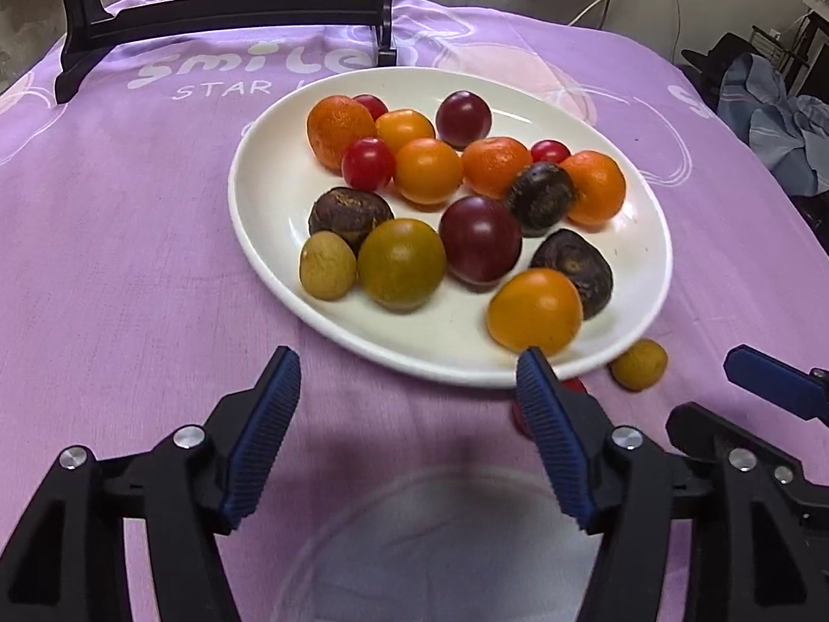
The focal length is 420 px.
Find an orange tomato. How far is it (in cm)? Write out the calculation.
Location: (535, 310)
Opposite edges: (510, 351), (563, 274)
Size in the image = √((563 - 510)² + (351 - 274)²) = 93 px
Real size ≈ 3.9 cm
Distance = focal length × real size / size in the image = 420 × 3.9 / 93 = 17.6 cm
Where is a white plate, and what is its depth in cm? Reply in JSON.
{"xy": [276, 238], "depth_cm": 20.0}
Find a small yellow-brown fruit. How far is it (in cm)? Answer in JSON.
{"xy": [639, 364], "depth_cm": 17.0}
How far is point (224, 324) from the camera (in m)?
0.181
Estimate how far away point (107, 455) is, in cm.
12.9
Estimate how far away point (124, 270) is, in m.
0.190
